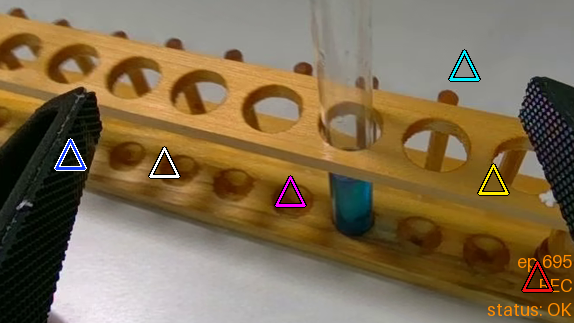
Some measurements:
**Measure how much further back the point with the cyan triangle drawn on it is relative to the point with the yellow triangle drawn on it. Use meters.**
0.14 meters behind.

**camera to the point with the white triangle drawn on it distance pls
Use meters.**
It's about 0.29 meters away.

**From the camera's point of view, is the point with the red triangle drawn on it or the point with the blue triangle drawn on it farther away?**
The point with the red triangle drawn on it is further away.

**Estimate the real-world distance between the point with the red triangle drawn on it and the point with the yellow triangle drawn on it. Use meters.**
Looks like 0.08 meters.

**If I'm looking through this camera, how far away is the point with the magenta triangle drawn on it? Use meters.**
Depth: 0.28 meters.

